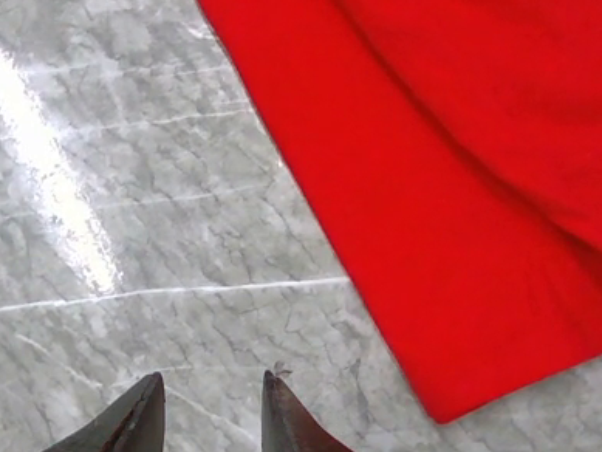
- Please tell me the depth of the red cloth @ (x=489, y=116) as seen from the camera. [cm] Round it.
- about 24 cm
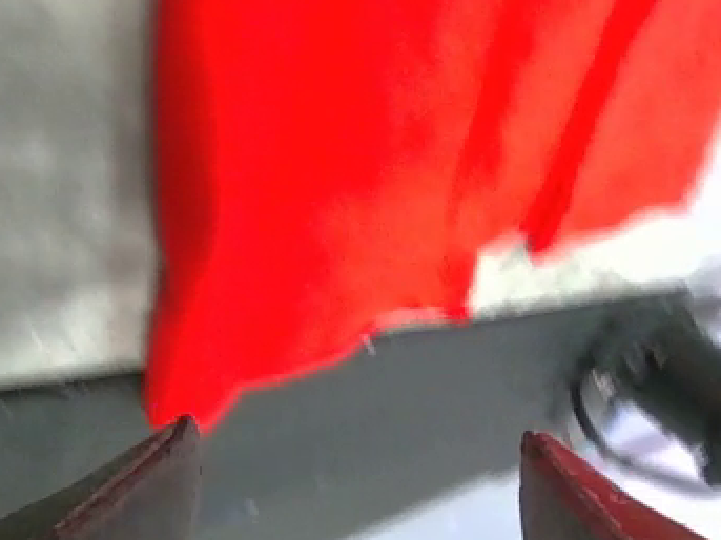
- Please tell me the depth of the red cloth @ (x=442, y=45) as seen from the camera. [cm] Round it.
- about 20 cm
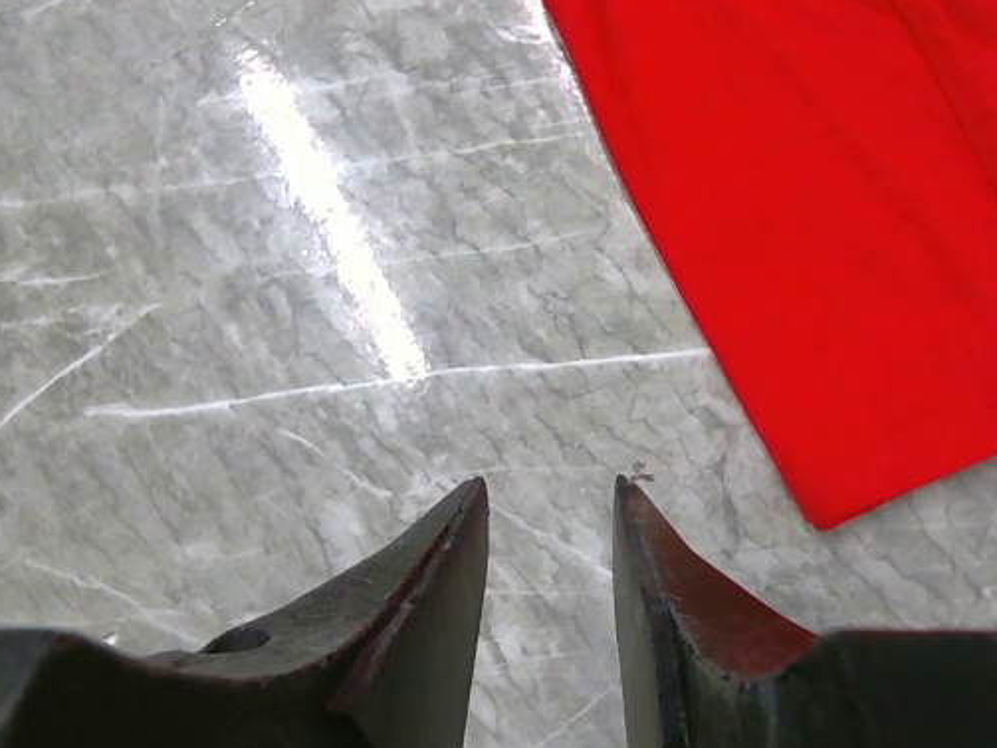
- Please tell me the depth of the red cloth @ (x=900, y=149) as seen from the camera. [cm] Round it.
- about 24 cm
